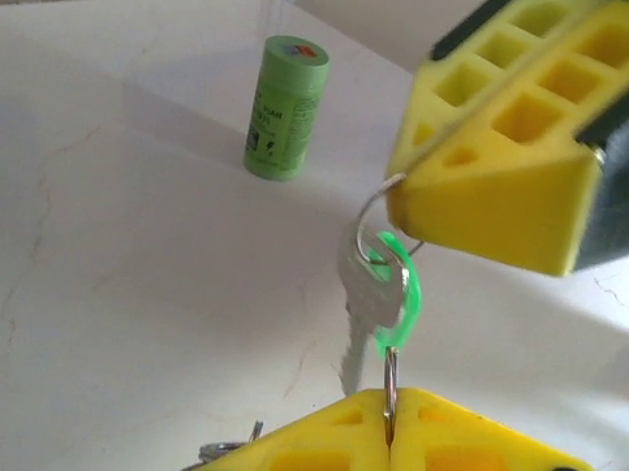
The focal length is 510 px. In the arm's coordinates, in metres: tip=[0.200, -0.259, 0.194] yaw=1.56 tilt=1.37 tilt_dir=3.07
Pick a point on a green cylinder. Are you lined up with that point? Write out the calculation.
Green cylinder: at (294, 64)
Where the gripper would land if it went straight down: below the picture
Offset right in the picture: about -0.050 m
Offset up in the picture: about 0.308 m
Picture right, in the arm's axes = (cos(yaw), sin(yaw)) = (cos(1.56), sin(1.56)) = (0.011, 1.000)
Picture up, in the arm's axes = (-sin(yaw), cos(yaw)) = (-1.000, 0.011)
Move = offset right * picture right + offset up * picture up = -0.050 * (0.011, 1.000) + 0.308 * (-1.000, 0.011) = (-0.309, -0.047) m
Goal = tip + move = (0.200, -0.259) + (-0.309, -0.047) = (-0.109, -0.306) m
Distance to move = sqrt((-0.309)^2 + (-0.047)^2) = 0.313 m
Lined up (within 0.02 m)? 0.313 >= 0.02, so no
